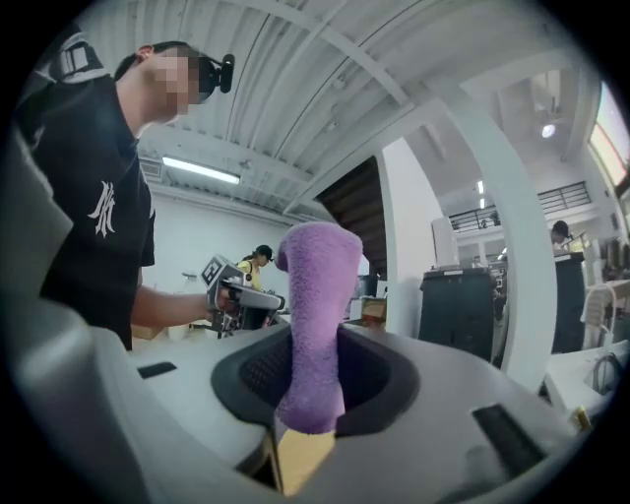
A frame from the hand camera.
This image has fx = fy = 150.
What's the distance from my viewpoint to the point at (202, 197)? [m] Number only.

2.44

What's the depth of the point at (433, 293) in this frame? [m] Number only.

0.90

Which sits further from the lens, the point at (347, 172) or the point at (301, 342)?

point at (347, 172)

I'd like the distance from the camera to the point at (203, 252). [m] Number only.

2.56

The point at (301, 342) is how far from the point at (267, 250)? [m] Number only.

1.53

Nearer to camera: the point at (409, 326), or the point at (267, 250)?

point at (409, 326)

Determine the distance from the point at (347, 172) to the point at (433, 293). [m] Number only.

1.67

Work out how far the point at (202, 197) is from the point at (409, 326). [m] Number only.

3.74

